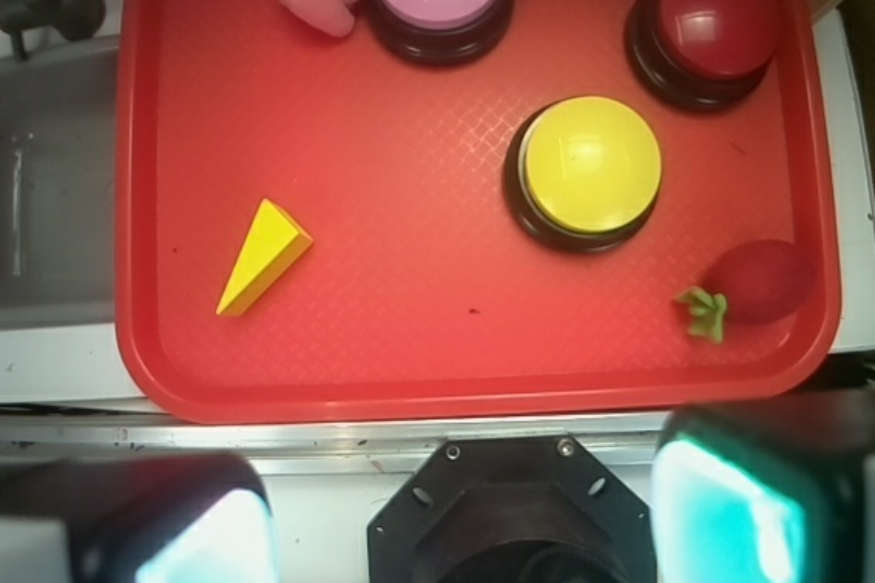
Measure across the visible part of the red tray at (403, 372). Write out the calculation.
Actual size ~ 41.1 cm
Opposite edges: (118, 175), (829, 175)
Size in the image = 829 - 118 = 711 px
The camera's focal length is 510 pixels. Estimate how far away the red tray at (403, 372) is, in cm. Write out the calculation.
Depth = focal length * actual size / size in the image = 510 * 41.1 / 711 = 29.5 cm
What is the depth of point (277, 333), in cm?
29.0
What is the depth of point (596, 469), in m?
0.275
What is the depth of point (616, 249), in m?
0.296
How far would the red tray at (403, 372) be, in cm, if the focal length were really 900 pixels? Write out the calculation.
Depth = focal length * actual size / size in the image = 900 * 41.1 / 711 = 52.0 cm
